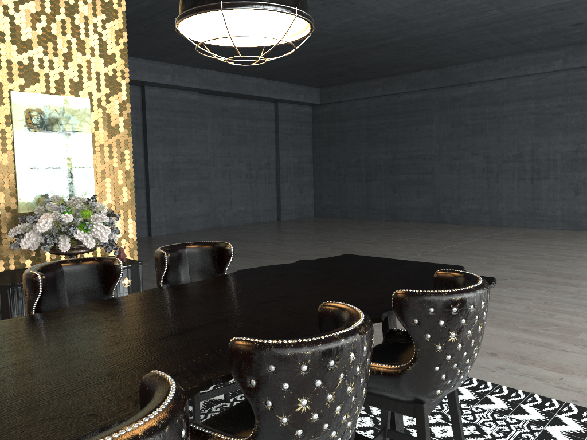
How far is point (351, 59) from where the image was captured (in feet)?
41.6

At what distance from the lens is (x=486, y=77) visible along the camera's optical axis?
13.2 meters

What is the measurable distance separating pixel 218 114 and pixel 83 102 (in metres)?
9.97

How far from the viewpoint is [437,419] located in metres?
3.10

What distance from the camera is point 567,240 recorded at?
10.6 metres

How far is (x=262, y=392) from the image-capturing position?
1.30 m

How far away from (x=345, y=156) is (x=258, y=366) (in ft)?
51.2

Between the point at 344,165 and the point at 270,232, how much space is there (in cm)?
464

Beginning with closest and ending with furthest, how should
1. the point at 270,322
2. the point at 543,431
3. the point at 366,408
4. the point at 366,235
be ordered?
the point at 270,322 → the point at 543,431 → the point at 366,408 → the point at 366,235

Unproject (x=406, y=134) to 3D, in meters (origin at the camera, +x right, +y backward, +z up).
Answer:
(3.35, -15.05, 2.37)

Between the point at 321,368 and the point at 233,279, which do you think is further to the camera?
the point at 233,279

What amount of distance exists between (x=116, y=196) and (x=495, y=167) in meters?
10.8

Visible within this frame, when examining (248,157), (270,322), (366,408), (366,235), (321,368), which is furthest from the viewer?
(248,157)

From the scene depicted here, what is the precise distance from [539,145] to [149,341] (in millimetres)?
12782

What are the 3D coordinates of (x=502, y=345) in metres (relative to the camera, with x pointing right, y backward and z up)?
(1.81, -4.40, -1.13)

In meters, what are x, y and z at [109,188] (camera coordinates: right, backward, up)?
(-1.88, -5.19, 0.27)

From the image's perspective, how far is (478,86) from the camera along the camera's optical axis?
13500mm

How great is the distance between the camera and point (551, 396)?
133 inches

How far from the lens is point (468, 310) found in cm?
180

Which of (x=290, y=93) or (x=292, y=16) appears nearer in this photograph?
(x=292, y=16)

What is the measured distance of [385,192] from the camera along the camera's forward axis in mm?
15699

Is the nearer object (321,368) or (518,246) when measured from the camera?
(321,368)

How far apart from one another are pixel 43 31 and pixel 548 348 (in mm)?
5273
